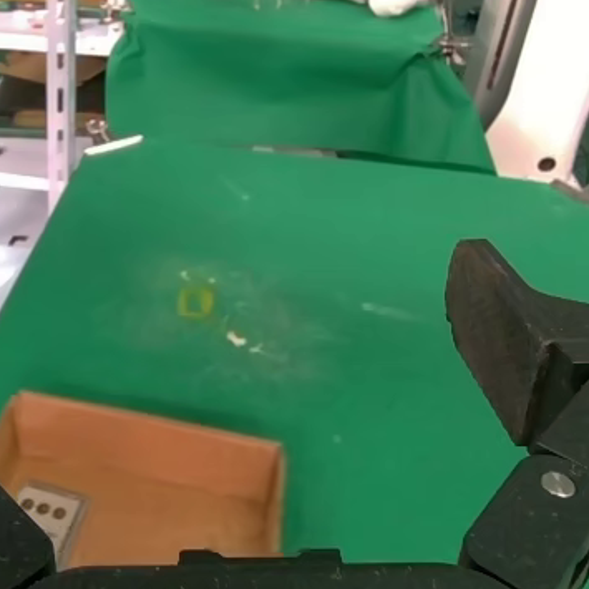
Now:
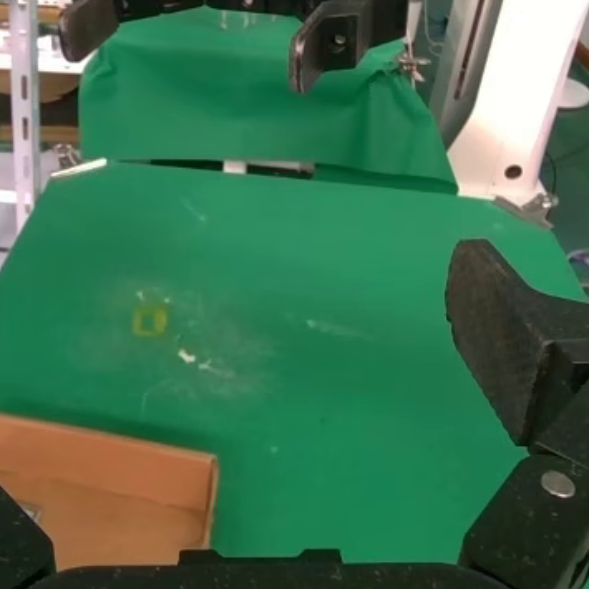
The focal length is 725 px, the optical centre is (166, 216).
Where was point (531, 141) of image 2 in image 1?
[568, 132]
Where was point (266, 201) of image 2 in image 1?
[310, 181]
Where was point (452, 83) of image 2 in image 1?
[484, 73]
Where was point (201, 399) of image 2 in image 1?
[255, 383]
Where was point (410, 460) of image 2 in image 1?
[483, 452]
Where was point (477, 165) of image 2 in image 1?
[511, 155]
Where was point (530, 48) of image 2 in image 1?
[567, 36]
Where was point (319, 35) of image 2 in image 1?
out of view
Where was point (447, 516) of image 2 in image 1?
hidden
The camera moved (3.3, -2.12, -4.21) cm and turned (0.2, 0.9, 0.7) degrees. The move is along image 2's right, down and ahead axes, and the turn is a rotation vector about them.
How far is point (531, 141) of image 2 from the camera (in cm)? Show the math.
Same point in image 1: (568, 132)
Lens distortion: small
Corrected for the turn = (568, 132) rotated by (-0.2, -0.9, -0.7) degrees = (552, 130)
Shift in x = 552 - 531 = 21 px
Pixels from centre = 552 - 166 = 386 px
Depth = (focal length × move right - pixels from centre × move ahead) / shift = (725 × 3.3 - 386 × (-4.21)) / 21 = (2392.5 - (-1625.06)) / 21 = 4017.56 / 21 = 191.3 cm
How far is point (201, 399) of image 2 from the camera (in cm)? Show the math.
Same point in image 1: (255, 383)
Lens distortion: small
Corrected for the turn = (255, 383) rotated by (-0.2, -0.9, -0.7) degrees = (246, 384)
Shift in x = 246 - 201 = 45 px
Pixels from centre = 246 - 166 = 80 px
Depth = (focal length × move right - pixels from centre × move ahead) / shift = (725 × 3.3 - 80 × (-4.21)) / 45 = (2392.5 - (-336.8)) / 45 = 2729.3 / 45 = 60.7 cm
